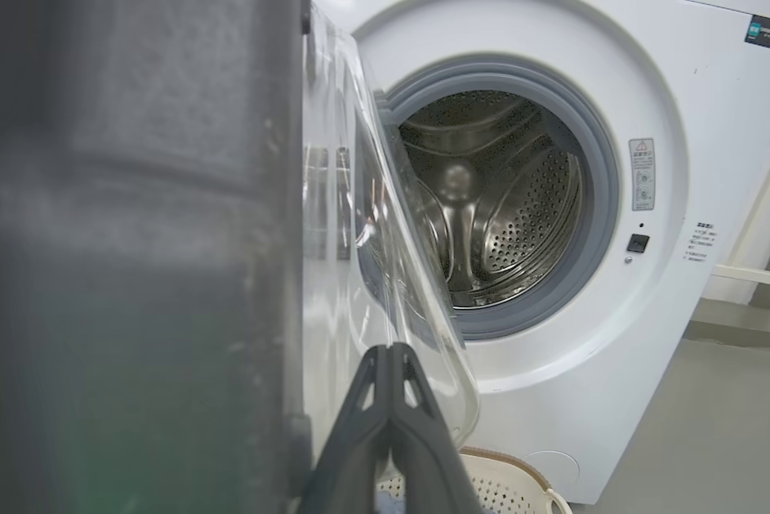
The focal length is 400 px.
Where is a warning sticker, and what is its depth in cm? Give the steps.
Position in the image: (642, 145)
Edge pixels: (641, 139), (644, 210)
Span in the image = √((644 − 641)² + (210 − 139)²) = 71 px
Real span ≈ 7.8 cm
Depth = focal length × real span / span in the image = 400 × 7.8 / 71 = 43.9 cm
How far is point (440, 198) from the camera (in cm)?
77.2
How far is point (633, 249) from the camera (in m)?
0.470
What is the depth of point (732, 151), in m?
0.402
